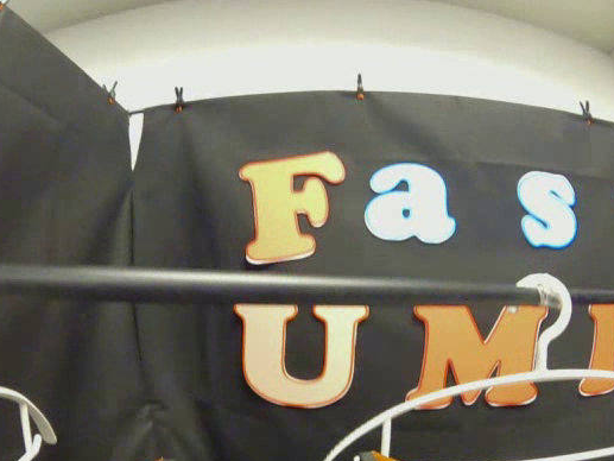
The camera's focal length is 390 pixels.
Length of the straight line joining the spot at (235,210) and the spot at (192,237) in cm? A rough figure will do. 15
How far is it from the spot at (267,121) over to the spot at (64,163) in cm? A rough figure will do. 62
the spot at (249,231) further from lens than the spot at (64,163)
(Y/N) Y
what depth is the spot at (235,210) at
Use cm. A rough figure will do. 102
